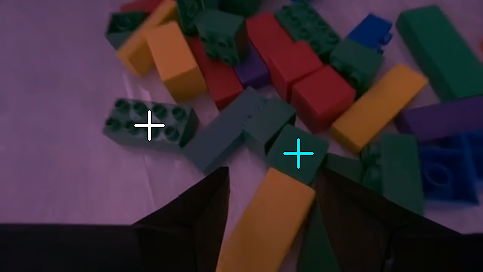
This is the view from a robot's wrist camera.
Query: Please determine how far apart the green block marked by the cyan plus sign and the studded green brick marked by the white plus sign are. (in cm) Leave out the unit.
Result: 10.7
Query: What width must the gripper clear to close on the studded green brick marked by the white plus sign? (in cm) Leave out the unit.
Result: 3.4
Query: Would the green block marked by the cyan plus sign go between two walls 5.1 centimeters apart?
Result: yes
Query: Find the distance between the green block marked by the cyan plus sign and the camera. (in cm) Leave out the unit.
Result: 14.5
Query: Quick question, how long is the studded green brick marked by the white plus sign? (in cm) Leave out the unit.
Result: 6.6
